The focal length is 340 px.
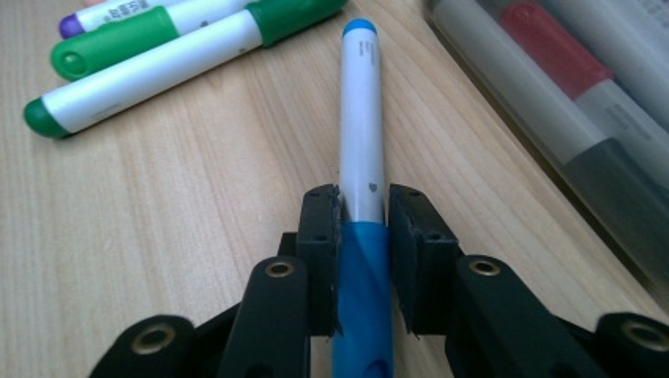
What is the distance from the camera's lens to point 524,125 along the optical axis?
0.12 m

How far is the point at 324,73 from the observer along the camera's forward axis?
5.64 inches

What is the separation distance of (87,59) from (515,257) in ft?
0.55

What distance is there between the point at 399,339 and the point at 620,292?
0.07m

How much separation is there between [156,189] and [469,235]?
109mm

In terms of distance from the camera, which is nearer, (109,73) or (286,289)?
(286,289)

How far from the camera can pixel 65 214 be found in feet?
0.39

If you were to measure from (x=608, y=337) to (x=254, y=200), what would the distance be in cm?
9.9

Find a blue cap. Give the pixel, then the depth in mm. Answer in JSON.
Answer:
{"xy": [363, 287], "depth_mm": 81}

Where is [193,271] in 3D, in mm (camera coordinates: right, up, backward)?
(-45, -27, -110)

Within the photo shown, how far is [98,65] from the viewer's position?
12.9cm

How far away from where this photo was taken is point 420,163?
0.413 feet

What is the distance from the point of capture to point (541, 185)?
4.82 inches

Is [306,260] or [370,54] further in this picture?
[370,54]

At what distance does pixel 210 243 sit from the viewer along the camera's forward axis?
4.47 inches

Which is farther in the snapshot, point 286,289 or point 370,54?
point 370,54

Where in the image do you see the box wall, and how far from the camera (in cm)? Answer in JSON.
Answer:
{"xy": [570, 118], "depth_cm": 11.2}

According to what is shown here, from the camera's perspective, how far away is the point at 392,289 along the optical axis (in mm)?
89

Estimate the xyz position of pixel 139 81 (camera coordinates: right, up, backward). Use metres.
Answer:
(-0.072, 0.040, -0.126)
